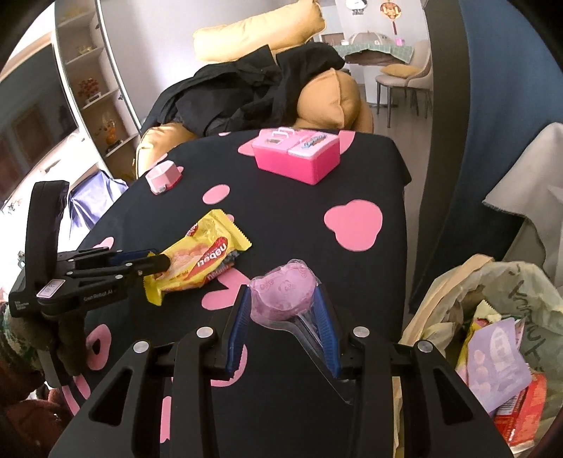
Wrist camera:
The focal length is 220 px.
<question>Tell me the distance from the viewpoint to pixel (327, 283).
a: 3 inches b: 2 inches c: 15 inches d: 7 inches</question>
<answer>d</answer>
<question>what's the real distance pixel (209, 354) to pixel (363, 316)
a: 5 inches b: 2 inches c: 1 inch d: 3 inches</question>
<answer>a</answer>
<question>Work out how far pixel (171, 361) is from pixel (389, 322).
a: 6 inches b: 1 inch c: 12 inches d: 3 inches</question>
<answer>a</answer>
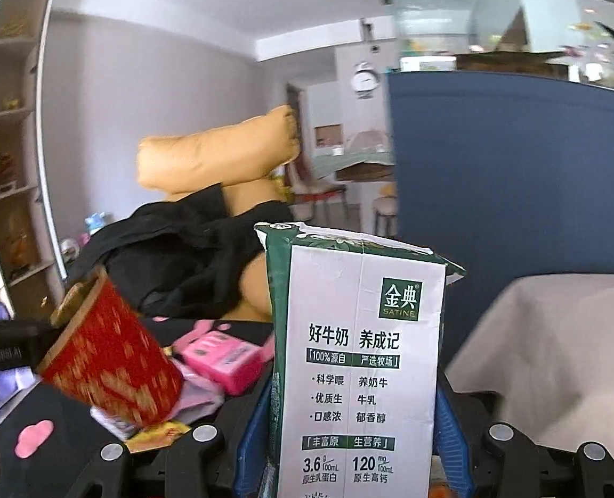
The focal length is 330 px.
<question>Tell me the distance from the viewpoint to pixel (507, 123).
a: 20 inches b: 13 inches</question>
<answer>b</answer>
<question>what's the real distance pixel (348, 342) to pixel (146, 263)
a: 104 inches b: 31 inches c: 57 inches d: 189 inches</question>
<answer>b</answer>
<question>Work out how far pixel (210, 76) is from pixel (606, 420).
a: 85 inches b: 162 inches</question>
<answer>b</answer>
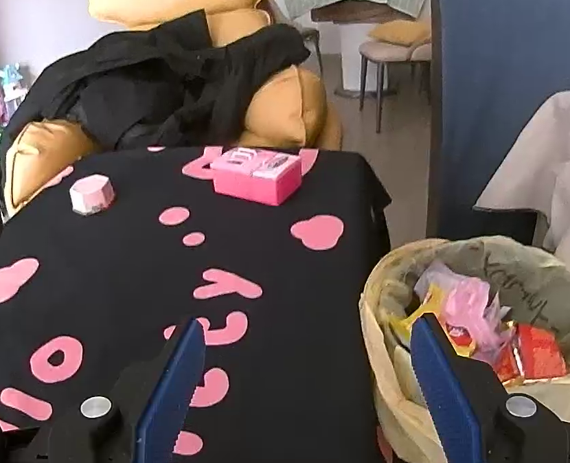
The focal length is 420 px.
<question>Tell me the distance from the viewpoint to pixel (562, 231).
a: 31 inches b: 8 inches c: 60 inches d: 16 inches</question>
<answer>d</answer>
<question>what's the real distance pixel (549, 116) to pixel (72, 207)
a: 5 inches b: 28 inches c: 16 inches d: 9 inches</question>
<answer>b</answer>
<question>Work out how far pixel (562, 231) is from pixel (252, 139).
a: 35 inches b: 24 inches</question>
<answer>b</answer>
